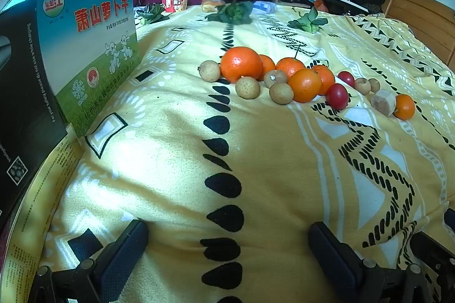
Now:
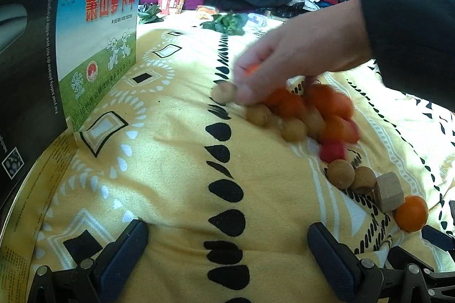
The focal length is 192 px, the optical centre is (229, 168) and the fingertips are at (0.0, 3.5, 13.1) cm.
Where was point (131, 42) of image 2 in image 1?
[131, 44]
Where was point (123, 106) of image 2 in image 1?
[124, 107]
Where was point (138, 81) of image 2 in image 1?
[140, 79]
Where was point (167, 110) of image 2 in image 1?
[164, 105]
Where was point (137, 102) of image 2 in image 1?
[138, 100]
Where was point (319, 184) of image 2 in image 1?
[324, 175]
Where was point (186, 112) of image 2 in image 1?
[184, 107]
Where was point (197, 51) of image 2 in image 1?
[201, 43]
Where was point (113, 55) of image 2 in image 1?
[113, 59]
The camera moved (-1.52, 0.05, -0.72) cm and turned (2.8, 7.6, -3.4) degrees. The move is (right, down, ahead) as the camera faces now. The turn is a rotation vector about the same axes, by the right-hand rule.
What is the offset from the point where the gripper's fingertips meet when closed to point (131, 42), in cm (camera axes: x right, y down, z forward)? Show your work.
In image 1: (131, 44)
Lens distortion: too large to triangulate
Estimated depth ≈ 18.8 cm
Right of the camera ≈ -13.2 cm
Down from the camera ≈ -16.8 cm
From the fingertips = (right, down, depth) − fingertips = (-13.2, -16.8, 18.8) − (0.0, 3.5, 13.1) = (-13.2, -20.3, 5.7) cm
Between the fingers? no
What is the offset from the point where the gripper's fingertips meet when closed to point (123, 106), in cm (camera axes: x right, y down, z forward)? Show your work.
In image 1: (124, 107)
Lens distortion: large, but it mostly cancels out here
Without the rotation = (124, 107) rotated by (-2.8, -7.6, 3.4) degrees = (94, 105)
Shift in x = 94 − 123 = -29 px
Pixels from centre = 94 − 229 = -135 px
Depth = (focal length × move right − pixels from centre × move ahead) ÷ shift = (192 × (-1.52) − (-135) × (-0.72)) ÷ (-29) = (-291.84 − 97.2) ÷ (-29) = -389.04 ÷ (-29) = 13.4 cm
Right of the camera ≈ -8.8 cm
Down from the camera ≈ -5.1 cm
From the fingertips = (right, down, depth) − fingertips = (-8.8, -5.1, 13.4) − (0.0, 3.5, 13.1) = (-8.8, -8.6, 0.3) cm
Between the fingers? no
